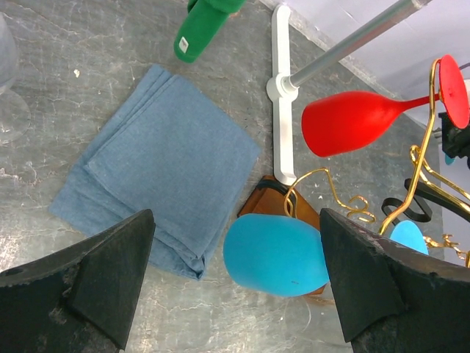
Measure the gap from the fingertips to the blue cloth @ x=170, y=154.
About 10.4 in.
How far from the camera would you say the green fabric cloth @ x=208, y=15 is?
It's about 11.5 in away.
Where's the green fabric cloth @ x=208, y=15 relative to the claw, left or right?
It's left for the green fabric cloth @ x=208, y=15.
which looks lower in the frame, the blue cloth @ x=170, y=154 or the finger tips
In the frame, the finger tips appear lower than the blue cloth @ x=170, y=154.
